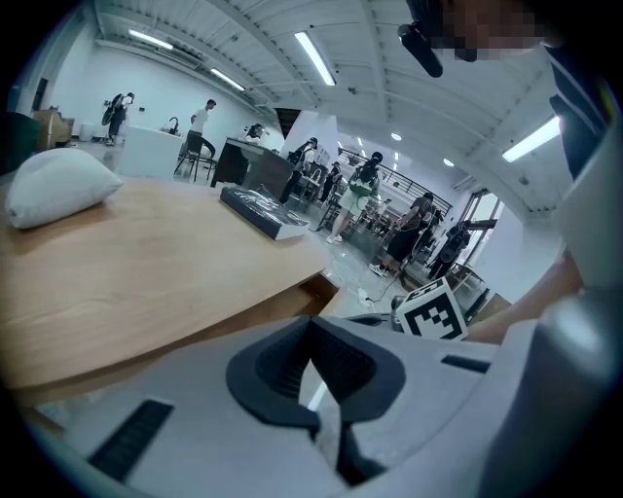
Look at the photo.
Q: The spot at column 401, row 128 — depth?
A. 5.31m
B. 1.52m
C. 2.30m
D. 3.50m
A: C
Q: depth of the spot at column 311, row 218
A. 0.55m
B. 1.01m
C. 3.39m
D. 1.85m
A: C
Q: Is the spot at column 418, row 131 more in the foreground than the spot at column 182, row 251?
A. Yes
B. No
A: B
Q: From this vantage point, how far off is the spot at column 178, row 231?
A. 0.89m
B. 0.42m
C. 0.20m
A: C
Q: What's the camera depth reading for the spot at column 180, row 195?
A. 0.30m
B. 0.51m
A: A
